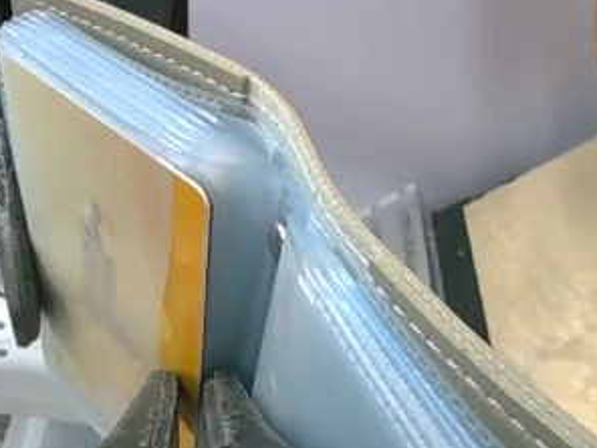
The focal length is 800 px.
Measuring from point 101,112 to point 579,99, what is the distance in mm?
605

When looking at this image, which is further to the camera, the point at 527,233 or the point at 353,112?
the point at 353,112

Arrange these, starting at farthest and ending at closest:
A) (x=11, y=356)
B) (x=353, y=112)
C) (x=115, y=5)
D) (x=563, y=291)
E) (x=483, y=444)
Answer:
(x=353, y=112) > (x=563, y=291) > (x=11, y=356) > (x=115, y=5) > (x=483, y=444)

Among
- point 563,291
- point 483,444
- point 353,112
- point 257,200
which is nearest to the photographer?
point 483,444

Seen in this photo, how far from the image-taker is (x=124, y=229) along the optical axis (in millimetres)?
133

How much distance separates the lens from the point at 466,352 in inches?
3.88

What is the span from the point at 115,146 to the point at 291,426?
0.170ft

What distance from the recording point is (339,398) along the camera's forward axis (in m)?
0.11

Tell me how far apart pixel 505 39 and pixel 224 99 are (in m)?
0.56

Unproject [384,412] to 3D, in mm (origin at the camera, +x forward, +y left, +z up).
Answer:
(100, -11, -24)

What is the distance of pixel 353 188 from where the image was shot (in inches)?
29.49

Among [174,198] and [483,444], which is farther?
[174,198]

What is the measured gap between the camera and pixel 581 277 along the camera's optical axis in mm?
569

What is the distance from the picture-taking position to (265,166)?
0.382 feet

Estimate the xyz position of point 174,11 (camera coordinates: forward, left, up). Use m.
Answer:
(0.188, 0.029, 0.050)

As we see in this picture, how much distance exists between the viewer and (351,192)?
0.75 m

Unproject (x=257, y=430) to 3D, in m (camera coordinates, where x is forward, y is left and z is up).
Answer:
(0.105, 0.006, -0.028)

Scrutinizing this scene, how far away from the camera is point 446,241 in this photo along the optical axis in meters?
0.69

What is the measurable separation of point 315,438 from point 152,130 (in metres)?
0.05

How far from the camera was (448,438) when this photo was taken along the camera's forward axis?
0.307 feet

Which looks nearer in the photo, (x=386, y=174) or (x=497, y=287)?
(x=497, y=287)

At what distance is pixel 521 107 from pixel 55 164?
58.6 cm

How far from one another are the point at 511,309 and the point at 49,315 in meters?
0.46
